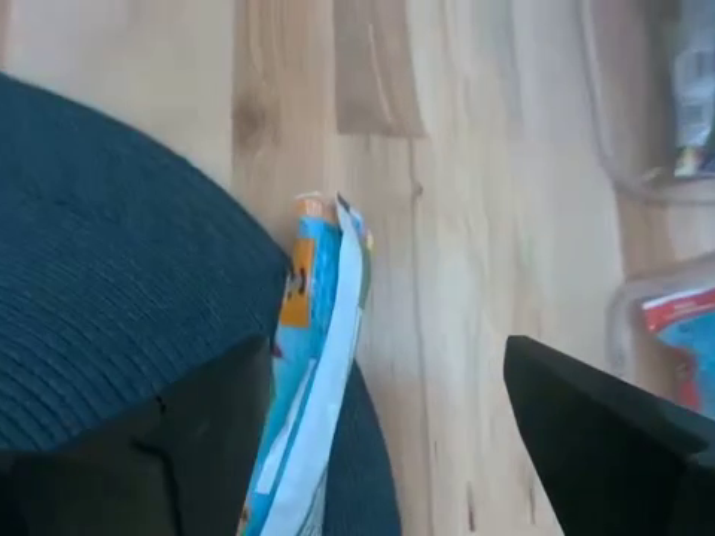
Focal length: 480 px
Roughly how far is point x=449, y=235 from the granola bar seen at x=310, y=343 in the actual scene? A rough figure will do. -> 0.08 m.
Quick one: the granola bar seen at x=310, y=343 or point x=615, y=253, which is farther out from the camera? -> Point x=615, y=253.
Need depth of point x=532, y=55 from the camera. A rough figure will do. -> 0.23 m.
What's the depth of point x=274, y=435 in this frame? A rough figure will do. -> 0.16 m.
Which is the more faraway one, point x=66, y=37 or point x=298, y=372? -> Point x=66, y=37.
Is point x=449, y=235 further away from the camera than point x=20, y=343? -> Yes.
